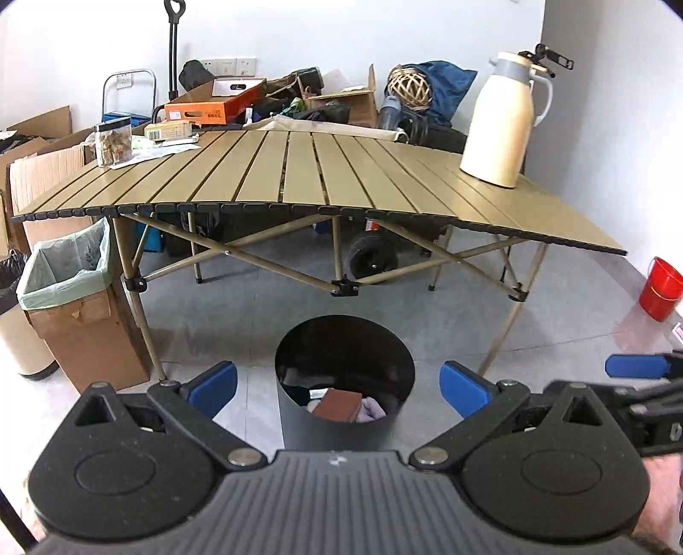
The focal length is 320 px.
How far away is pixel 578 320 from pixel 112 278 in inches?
63.30

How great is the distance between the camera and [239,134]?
2.467 ft

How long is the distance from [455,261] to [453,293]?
2.094ft

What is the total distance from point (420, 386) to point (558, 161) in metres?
2.560

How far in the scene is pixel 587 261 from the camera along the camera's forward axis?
5.284 feet

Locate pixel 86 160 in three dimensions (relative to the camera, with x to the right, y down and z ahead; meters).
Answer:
(-0.759, -0.373, 0.677)

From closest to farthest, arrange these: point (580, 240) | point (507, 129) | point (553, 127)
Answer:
point (580, 240)
point (507, 129)
point (553, 127)

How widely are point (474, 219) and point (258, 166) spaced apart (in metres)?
0.359

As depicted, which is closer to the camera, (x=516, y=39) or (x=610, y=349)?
(x=610, y=349)

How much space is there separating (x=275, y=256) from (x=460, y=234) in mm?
972

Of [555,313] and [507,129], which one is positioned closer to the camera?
[507,129]

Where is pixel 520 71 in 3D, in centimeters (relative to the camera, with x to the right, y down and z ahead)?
(39.4, -46.6, 49.5)

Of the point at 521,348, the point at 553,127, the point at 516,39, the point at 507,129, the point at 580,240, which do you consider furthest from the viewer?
the point at 553,127

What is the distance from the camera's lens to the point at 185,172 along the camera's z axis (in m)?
0.461

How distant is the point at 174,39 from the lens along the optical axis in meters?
0.797

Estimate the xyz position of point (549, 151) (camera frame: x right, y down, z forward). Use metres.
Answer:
(1.881, -1.192, 2.218)

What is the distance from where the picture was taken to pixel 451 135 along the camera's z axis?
103.7 centimetres

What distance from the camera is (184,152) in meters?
0.577

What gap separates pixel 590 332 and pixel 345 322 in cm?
116.3

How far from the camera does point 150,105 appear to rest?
1.101 meters

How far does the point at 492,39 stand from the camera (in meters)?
1.089

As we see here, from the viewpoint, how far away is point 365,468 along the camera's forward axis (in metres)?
0.057

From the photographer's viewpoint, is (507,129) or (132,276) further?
(507,129)
